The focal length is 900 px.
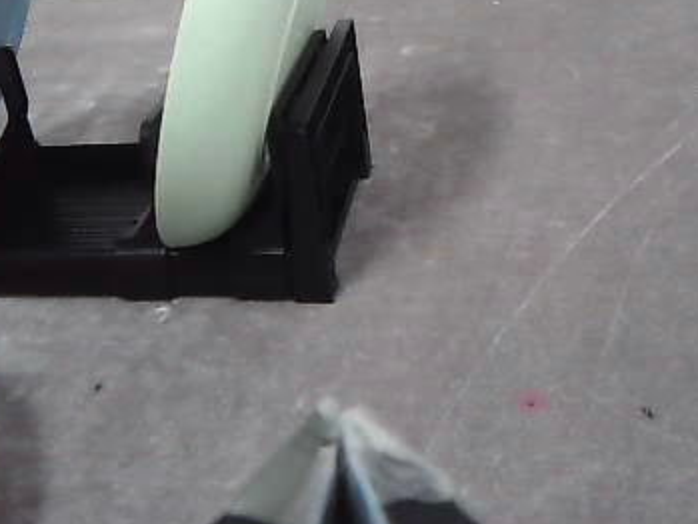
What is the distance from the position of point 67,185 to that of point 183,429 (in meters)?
0.20

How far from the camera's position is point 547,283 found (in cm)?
35.9

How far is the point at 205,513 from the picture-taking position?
281mm

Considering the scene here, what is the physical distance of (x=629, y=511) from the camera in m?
0.26

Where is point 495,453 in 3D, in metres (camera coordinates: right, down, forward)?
(0.046, 0.061, 0.288)

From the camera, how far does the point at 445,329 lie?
342 millimetres

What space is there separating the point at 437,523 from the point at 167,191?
231 millimetres

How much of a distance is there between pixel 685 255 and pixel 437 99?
0.20 meters

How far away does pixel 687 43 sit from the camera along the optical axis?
0.54m

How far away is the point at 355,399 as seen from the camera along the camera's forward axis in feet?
1.04

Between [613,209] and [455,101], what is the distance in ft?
0.48

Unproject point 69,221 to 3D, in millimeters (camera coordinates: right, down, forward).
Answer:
(-136, -20, 438)

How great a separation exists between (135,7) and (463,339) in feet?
1.67

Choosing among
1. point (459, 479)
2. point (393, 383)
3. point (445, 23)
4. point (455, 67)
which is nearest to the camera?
point (459, 479)

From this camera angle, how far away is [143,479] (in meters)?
0.30

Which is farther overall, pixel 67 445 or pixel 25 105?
pixel 25 105

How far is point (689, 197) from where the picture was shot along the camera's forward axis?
0.40 metres

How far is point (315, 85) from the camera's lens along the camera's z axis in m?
0.35

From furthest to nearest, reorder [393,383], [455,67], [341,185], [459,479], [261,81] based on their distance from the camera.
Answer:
[455,67], [341,185], [393,383], [261,81], [459,479]

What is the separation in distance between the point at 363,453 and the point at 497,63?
0.47 m

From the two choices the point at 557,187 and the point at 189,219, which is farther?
the point at 557,187

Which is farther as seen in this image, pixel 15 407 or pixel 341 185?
pixel 341 185

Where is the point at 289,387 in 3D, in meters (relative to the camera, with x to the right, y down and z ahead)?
(-0.022, 0.045, 0.326)
